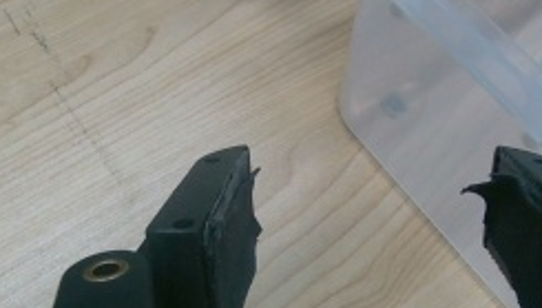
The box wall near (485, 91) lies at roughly 14.0 centimetres from the camera.
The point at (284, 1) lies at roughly 26.6 centimetres from the camera.
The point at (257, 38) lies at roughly 25.4 centimetres from the camera.
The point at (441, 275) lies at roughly 19.7 centimetres from the camera.
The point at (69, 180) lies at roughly 21.8 centimetres from the camera.
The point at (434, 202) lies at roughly 19.6 centimetres from the camera.
